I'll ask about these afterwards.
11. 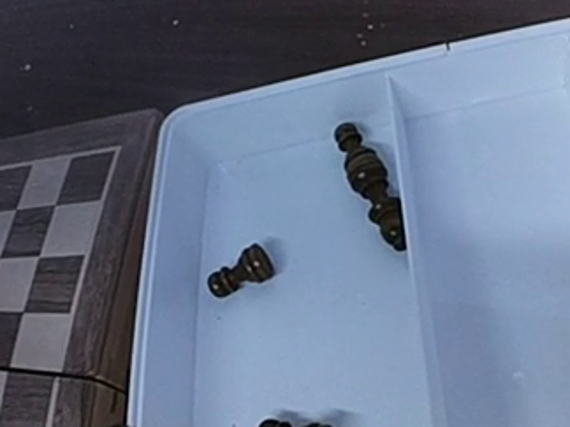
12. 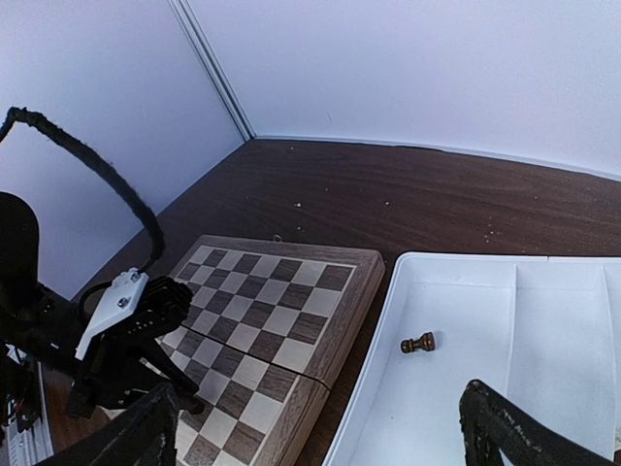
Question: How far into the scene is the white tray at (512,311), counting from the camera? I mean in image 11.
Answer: Depth: 0.208 m.

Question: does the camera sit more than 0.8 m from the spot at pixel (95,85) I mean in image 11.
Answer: no

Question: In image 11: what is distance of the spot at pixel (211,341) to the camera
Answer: Maybe 0.249 m.

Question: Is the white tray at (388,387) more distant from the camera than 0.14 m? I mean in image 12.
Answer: yes

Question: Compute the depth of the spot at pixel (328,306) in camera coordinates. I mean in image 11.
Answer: It's about 0.238 m away.

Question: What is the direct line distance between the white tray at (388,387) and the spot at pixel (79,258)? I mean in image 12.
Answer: Best guess: 0.680 m.

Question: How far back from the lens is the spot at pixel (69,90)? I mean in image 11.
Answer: Around 0.393 m.

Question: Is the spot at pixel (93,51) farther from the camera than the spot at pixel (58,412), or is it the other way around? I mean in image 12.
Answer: Looks like the spot at pixel (93,51).

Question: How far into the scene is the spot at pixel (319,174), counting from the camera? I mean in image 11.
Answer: Around 0.273 m.

